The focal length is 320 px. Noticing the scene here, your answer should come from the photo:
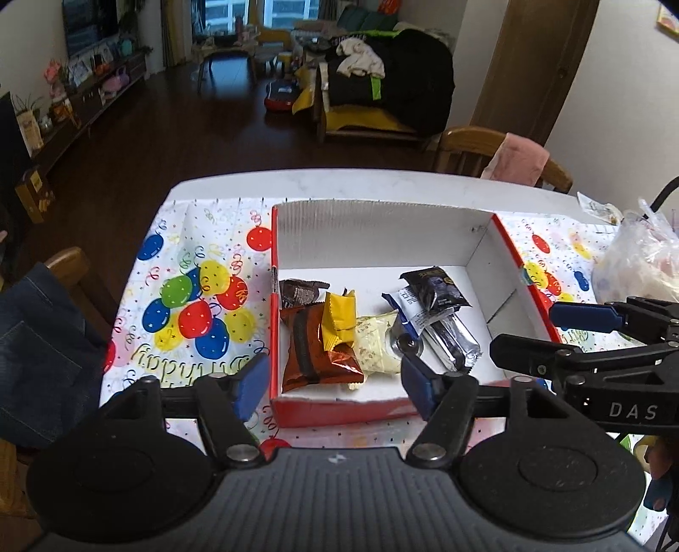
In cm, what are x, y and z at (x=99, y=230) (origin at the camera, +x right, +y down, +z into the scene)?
(-130.4, -29.0, 138.2)

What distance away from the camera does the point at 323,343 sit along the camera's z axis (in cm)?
29.1

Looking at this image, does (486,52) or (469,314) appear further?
(486,52)

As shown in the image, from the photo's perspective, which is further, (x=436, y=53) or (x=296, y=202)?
(x=436, y=53)

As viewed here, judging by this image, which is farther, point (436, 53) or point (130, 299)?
point (436, 53)

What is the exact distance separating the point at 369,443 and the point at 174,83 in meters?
3.996

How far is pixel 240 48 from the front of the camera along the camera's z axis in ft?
7.933

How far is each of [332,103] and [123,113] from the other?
7.441ft

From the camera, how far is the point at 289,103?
2.224 meters

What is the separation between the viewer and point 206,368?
323mm

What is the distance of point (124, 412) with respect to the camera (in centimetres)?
7.2

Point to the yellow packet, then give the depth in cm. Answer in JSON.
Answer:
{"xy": [339, 316], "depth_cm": 28.8}

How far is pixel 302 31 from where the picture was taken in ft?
10.464

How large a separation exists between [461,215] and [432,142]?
79.98 inches

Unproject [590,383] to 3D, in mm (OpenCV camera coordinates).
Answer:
(102, 41, 92)

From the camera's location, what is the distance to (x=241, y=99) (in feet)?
8.070

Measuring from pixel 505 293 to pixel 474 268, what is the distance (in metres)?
0.081

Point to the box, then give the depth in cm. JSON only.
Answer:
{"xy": [382, 229], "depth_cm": 38.3}

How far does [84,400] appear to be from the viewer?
379 millimetres
